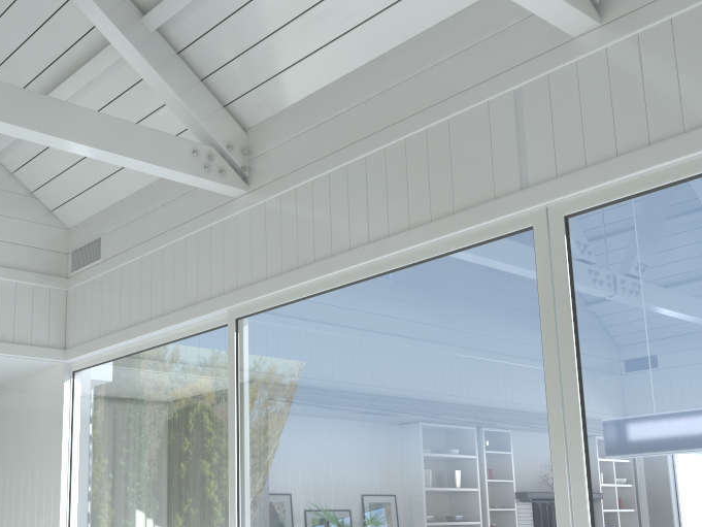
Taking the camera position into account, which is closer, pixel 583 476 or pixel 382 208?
pixel 583 476

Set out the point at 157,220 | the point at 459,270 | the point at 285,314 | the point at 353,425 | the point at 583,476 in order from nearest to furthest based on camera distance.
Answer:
the point at 583,476, the point at 459,270, the point at 353,425, the point at 285,314, the point at 157,220

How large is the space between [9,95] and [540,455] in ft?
9.87

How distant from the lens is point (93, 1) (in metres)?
4.92

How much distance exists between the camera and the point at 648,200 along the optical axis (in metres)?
3.53

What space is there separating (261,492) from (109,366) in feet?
6.66

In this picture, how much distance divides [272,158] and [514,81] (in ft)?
5.51

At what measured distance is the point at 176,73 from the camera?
17.1ft

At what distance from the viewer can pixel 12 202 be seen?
22.3 ft

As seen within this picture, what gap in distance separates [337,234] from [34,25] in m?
2.43

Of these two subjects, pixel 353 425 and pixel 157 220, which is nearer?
pixel 353 425

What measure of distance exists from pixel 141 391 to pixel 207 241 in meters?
1.20

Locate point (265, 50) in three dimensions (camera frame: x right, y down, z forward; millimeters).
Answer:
(-466, -1149, 5013)

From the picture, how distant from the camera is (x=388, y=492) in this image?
166 inches

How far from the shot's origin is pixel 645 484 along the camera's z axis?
3312mm

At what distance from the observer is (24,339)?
6580 millimetres

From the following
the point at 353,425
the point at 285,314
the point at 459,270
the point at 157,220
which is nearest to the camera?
the point at 459,270

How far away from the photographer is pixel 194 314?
18.3ft

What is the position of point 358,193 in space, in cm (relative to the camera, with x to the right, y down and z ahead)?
(3, -35, 468)

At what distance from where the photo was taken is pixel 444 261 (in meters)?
4.22

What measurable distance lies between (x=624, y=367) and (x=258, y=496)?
227cm

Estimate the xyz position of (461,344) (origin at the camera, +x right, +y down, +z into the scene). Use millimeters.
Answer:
(490, 364, 4056)

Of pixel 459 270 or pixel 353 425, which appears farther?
pixel 353 425
